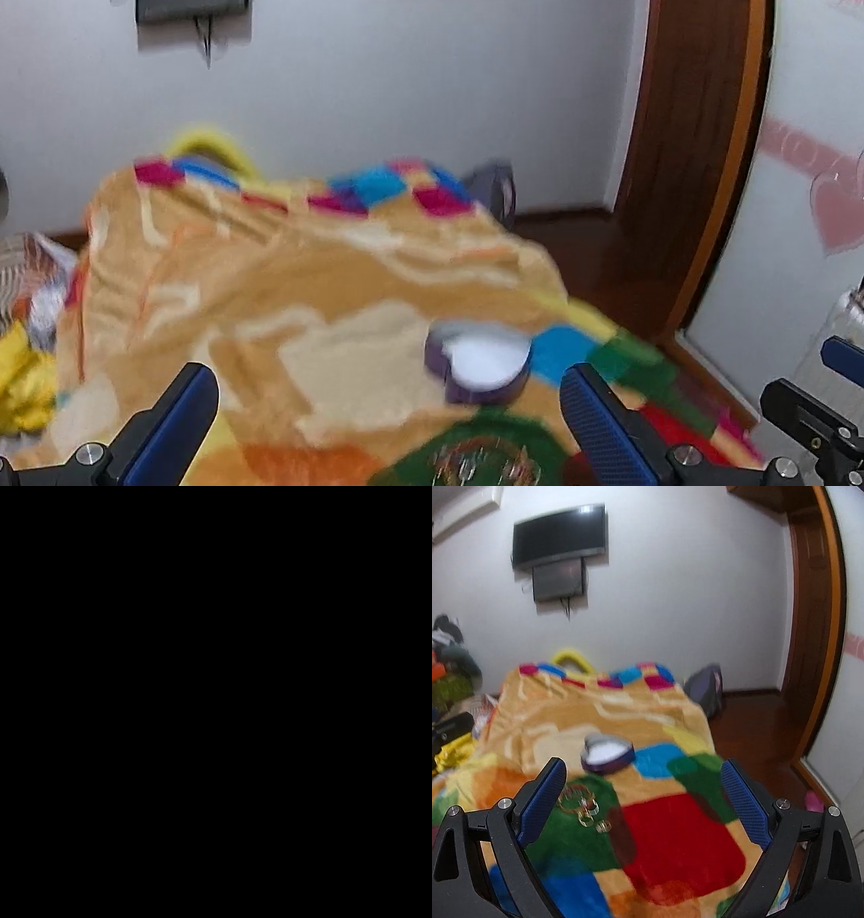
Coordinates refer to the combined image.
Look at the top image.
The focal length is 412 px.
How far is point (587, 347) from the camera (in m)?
0.393
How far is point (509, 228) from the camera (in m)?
1.609
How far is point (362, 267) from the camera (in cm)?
48.3
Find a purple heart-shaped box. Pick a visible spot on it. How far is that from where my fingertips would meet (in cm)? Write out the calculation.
Where the fingertips would meet: pixel (388, 357), depth ≈ 13.1 cm
Purple heart-shaped box: pixel (478, 365), depth ≈ 34.8 cm
Forward = object depth − fingertip depth = 34.8 − 13.1 = 21.7 cm
Right of the fingertips ≈ 7.9 cm
Down from the fingertips ≈ 6.7 cm
Straight-line distance = √(forward² + right² + down²) = √(21.7² + 7.9² + 6.7²) = 24.0 cm
